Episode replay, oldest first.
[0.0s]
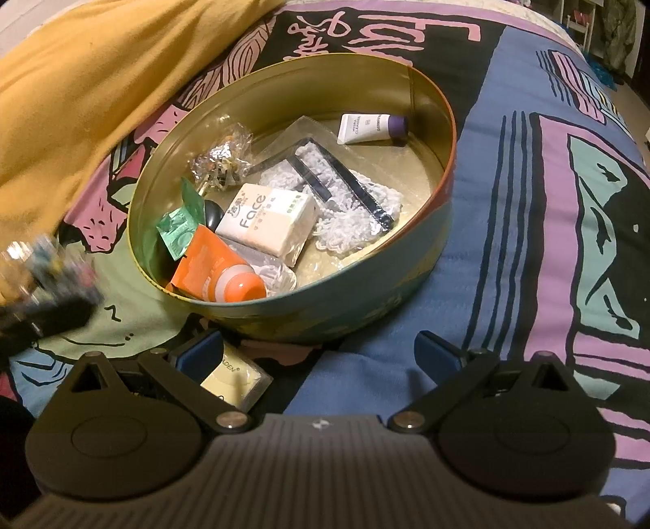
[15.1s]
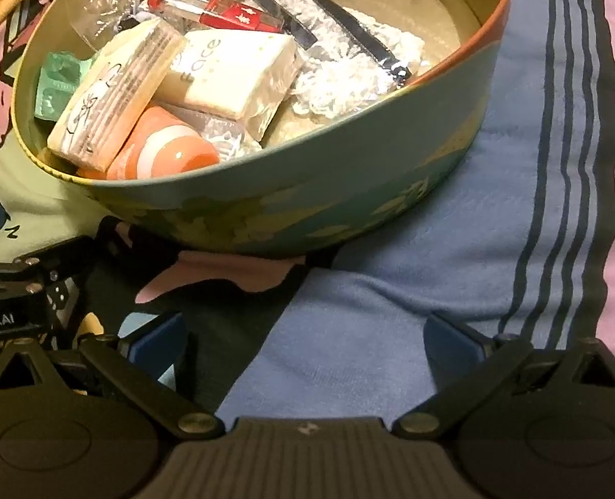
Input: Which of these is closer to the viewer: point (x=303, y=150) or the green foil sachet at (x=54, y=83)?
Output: point (x=303, y=150)
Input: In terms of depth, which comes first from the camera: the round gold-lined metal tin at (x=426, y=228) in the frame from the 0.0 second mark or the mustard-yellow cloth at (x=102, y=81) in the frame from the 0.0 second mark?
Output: the round gold-lined metal tin
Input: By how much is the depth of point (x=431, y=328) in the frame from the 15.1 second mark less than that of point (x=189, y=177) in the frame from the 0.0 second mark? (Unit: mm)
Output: 177 mm
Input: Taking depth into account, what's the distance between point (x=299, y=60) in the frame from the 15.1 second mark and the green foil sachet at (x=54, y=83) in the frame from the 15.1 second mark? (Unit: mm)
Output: ~148 mm
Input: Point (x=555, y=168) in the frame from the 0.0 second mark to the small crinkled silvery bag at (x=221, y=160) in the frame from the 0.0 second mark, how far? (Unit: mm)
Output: ~339 mm
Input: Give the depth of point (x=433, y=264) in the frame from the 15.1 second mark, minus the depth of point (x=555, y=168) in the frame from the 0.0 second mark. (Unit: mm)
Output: -65 mm
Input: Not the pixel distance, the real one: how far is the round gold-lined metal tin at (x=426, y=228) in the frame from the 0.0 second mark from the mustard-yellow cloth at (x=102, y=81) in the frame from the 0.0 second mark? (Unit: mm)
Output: ~521 mm
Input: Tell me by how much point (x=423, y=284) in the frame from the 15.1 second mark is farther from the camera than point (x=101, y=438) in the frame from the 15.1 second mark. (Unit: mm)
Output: ~102 mm
